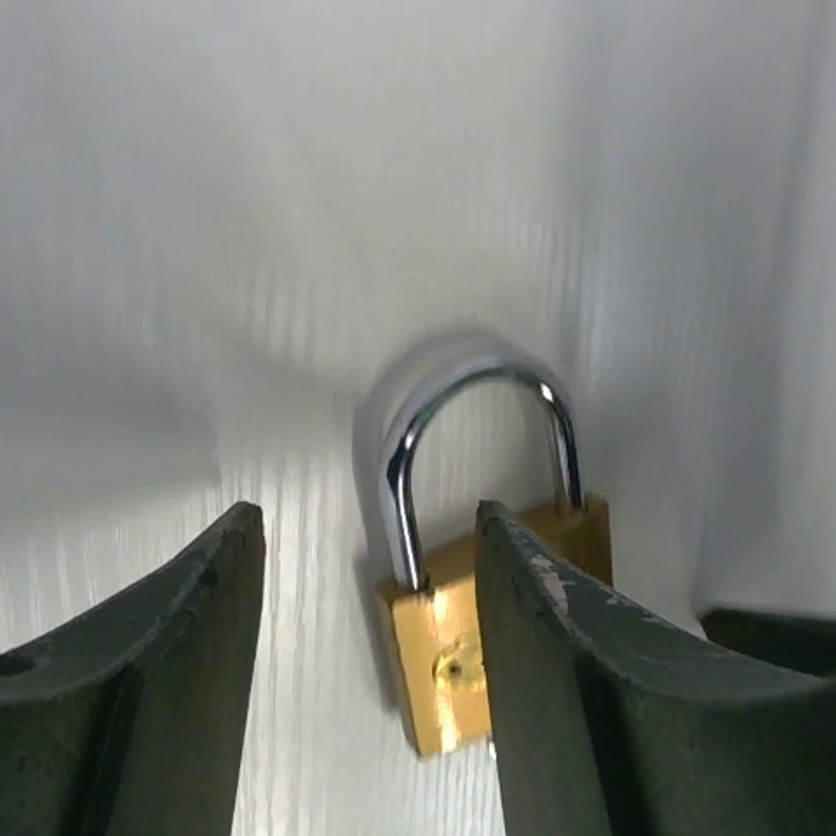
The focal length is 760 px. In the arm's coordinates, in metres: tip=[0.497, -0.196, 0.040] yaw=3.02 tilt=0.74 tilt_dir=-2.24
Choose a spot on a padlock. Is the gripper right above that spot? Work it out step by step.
Padlock: at (429, 605)
Where the gripper would land: (321, 476)
Gap right in the image ~ 0.022 m
Gap up in the image ~ -0.033 m
Image right, in the arm's axes = (cos(yaw), sin(yaw)) = (cos(3.02), sin(3.02)) = (-0.993, 0.121)
Image up, in the arm's axes = (-sin(yaw), cos(yaw)) = (-0.121, -0.993)
Move = gap right * image right + gap up * image up = 0.022 * (-0.993, 0.121) + (-0.033) * (-0.121, -0.993) = (-0.018, 0.035) m
Target = tip + move = (0.497, -0.196) + (-0.018, 0.035) = (0.479, -0.161) m
Length of the move = sqrt((-0.018)**2 + 0.035**2) = 0.039 m
Lined up (within 0.02 m)? 0.039 >= 0.02, so no
